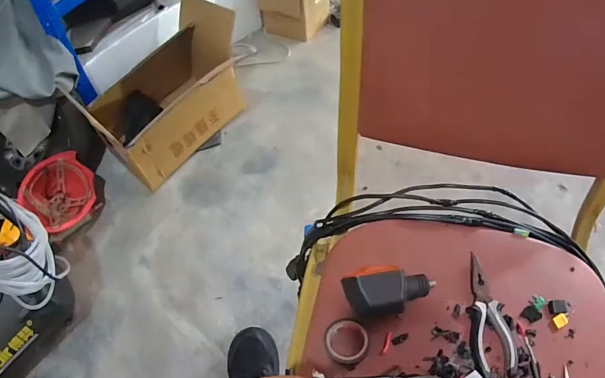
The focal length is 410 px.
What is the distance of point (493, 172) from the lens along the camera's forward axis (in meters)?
1.086

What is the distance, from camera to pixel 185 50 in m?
1.235

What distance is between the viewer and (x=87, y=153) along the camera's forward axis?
121.8cm

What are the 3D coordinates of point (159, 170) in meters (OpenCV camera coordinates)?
(-0.412, -0.063, 1.135)

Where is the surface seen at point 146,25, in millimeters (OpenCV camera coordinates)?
(-517, -524, 1182)

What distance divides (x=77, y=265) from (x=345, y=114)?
0.949 metres

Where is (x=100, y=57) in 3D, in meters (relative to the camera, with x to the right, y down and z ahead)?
(-0.639, -0.416, 1.121)

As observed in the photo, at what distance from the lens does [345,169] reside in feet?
1.843

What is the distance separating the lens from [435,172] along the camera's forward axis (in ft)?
3.480

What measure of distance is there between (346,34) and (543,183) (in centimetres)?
90.6

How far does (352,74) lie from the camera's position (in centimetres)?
45.9

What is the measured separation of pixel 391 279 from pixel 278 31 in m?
1.253

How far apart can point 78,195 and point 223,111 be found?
1.731ft

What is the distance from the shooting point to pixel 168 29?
4.081 feet

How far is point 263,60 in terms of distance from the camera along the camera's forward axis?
1.372m

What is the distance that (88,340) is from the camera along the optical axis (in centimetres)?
94.7
